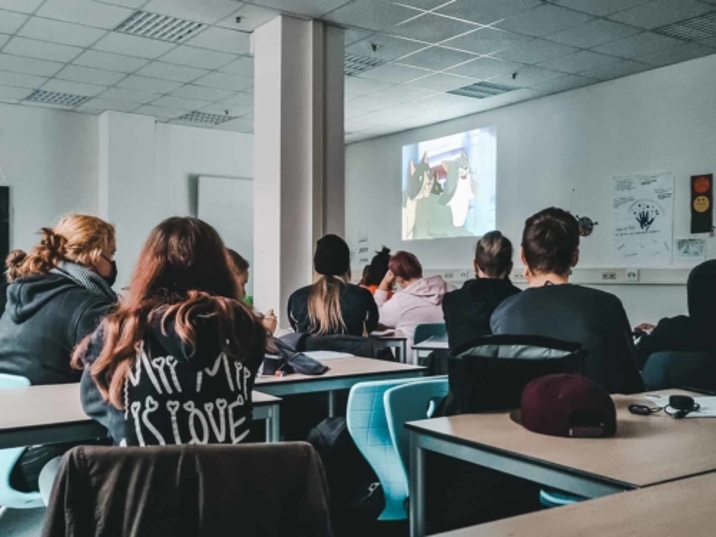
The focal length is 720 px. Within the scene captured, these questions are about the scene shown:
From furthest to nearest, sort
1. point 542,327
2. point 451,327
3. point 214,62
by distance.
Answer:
point 214,62, point 451,327, point 542,327

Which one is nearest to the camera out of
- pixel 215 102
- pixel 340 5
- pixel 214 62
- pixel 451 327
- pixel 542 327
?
pixel 542 327

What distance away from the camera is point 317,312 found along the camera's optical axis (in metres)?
3.66

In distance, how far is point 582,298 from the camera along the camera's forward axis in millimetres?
2086

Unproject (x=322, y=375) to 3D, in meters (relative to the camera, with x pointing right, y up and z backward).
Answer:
(-0.12, -0.37, -2.46)

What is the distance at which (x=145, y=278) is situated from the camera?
67.3 inches

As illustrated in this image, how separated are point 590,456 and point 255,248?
167 inches

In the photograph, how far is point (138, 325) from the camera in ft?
5.21

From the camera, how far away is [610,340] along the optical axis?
6.75 ft

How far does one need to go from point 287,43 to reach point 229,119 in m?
3.04

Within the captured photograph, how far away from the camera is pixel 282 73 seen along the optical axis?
5067mm

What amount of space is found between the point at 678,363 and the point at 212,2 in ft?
11.3

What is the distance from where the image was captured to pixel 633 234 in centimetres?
625

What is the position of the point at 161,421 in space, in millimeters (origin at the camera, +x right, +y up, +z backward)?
(-435, -339, -1590)

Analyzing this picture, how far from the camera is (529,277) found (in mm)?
2432

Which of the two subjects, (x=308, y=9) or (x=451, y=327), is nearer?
(x=451, y=327)

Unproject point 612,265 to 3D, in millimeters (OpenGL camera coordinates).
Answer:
(2225, 25, -6399)

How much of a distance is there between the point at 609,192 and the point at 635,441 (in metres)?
5.35

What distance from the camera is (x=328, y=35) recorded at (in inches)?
204

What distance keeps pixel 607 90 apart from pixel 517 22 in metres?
1.86

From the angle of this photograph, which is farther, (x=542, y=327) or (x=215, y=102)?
(x=215, y=102)

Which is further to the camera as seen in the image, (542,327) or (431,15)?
(431,15)

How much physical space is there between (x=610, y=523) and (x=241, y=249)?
7826 mm
